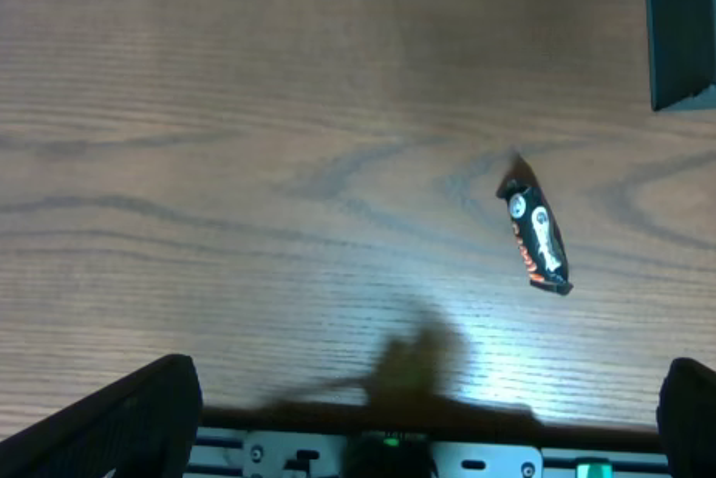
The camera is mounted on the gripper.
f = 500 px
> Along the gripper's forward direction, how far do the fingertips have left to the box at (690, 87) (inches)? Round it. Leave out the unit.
9
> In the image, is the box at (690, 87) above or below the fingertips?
above
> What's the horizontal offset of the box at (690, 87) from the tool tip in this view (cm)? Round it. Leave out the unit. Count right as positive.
15
